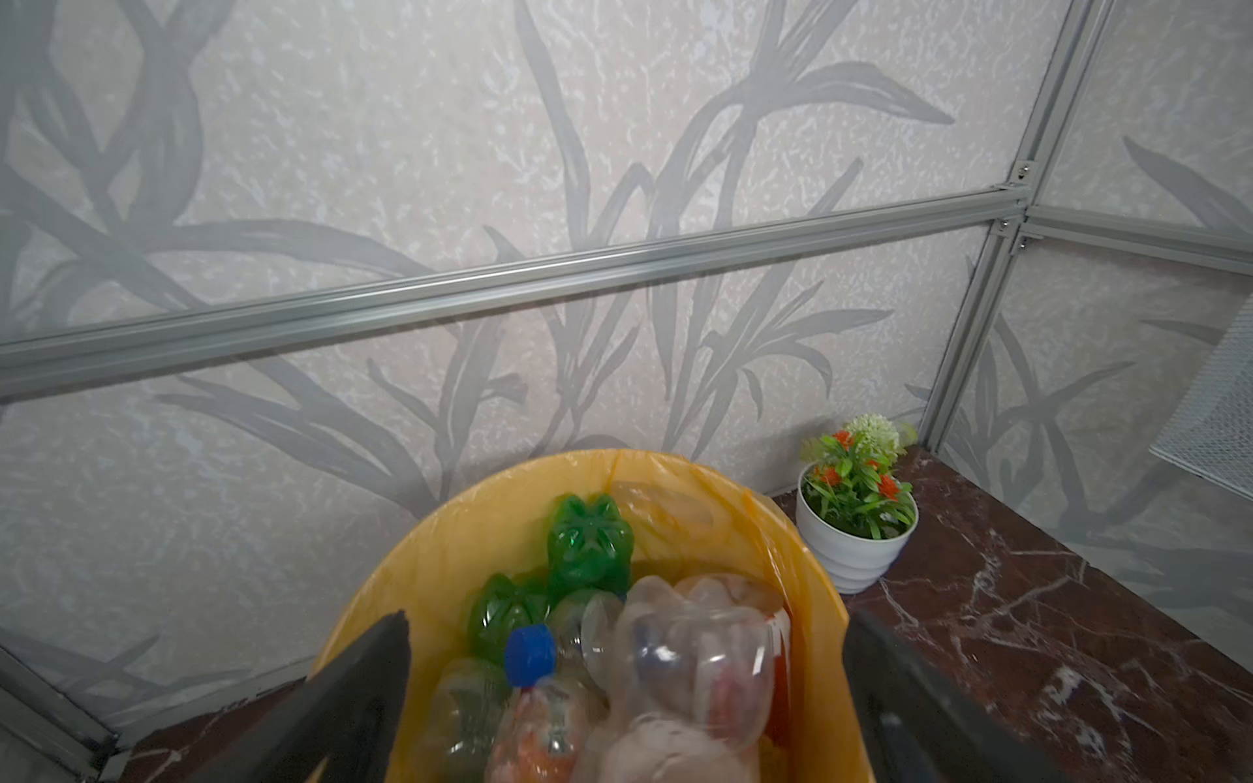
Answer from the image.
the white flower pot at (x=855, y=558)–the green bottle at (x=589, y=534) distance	35 cm
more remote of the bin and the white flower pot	the white flower pot
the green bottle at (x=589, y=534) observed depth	31 cm
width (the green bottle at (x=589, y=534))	6 cm
